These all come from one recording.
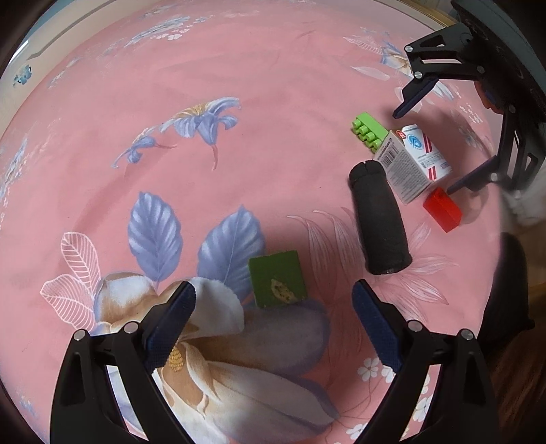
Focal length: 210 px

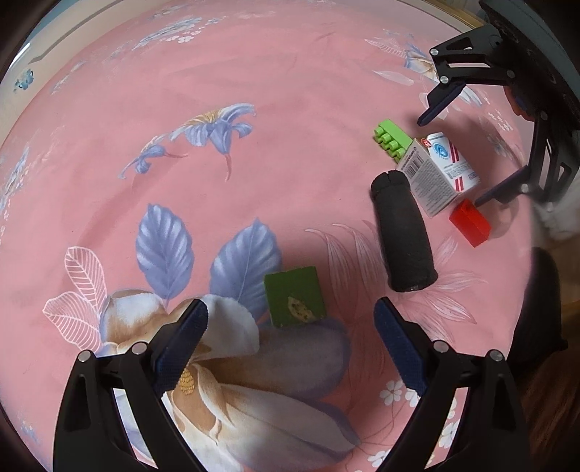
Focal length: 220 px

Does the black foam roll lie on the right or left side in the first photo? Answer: right
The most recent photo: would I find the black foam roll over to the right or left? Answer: right
